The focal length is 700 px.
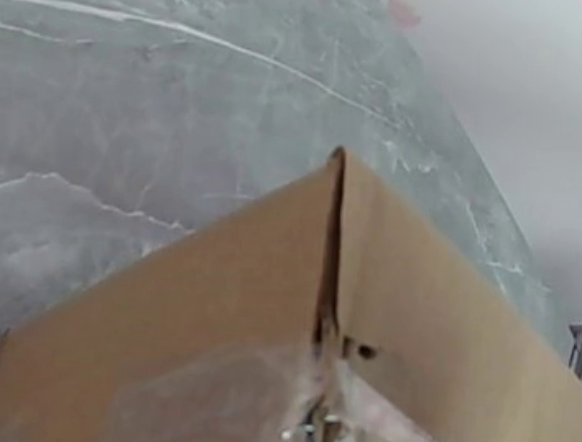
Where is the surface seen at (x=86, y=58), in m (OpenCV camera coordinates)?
(-0.092, -0.076, 0.302)

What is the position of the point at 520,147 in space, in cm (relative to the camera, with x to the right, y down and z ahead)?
(21.6, -7.3, 62.3)

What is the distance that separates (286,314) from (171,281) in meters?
0.045

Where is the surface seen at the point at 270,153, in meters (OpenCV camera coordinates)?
(-0.011, -0.036, 0.370)

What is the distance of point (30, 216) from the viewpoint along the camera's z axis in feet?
0.844

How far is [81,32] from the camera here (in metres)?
0.305

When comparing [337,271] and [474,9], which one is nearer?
[337,271]

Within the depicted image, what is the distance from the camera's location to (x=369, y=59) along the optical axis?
1.584 ft

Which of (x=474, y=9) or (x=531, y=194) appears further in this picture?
(x=531, y=194)

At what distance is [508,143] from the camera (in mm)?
627

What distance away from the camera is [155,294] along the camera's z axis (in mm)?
156

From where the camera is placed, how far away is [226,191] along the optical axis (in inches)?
13.29

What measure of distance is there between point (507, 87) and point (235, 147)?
0.347 meters

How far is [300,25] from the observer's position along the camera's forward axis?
43.4 cm

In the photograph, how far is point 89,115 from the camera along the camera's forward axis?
0.293 metres

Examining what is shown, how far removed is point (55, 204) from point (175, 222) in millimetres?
60

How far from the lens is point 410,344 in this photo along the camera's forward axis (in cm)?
12.6

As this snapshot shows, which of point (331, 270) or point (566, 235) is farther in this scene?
point (566, 235)

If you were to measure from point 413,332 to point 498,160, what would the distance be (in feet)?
1.800

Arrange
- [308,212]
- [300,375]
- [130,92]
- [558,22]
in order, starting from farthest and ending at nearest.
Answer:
1. [558,22]
2. [130,92]
3. [308,212]
4. [300,375]

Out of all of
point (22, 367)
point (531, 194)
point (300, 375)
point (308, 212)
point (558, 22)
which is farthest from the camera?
point (531, 194)

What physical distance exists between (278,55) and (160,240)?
160 millimetres

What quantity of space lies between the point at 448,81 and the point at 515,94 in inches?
2.53
